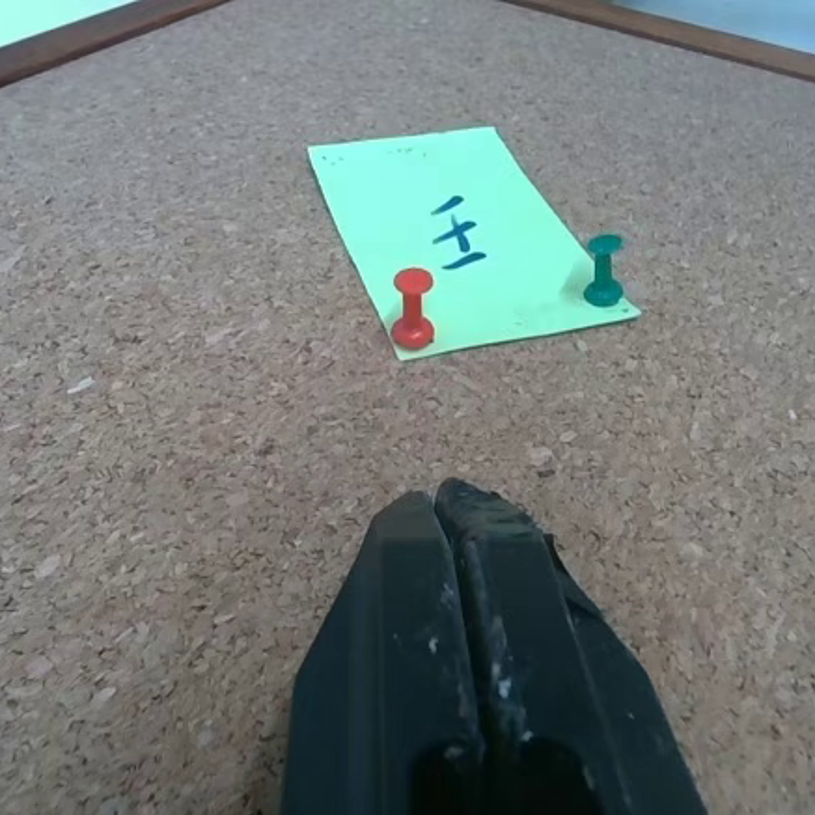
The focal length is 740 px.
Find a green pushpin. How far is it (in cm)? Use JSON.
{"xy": [605, 290], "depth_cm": 14.8}
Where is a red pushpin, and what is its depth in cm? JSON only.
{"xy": [413, 334], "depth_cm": 13.7}
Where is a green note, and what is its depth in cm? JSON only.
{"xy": [442, 204], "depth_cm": 17.3}
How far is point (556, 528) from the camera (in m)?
0.112
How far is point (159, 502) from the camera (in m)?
0.112
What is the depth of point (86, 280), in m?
0.147
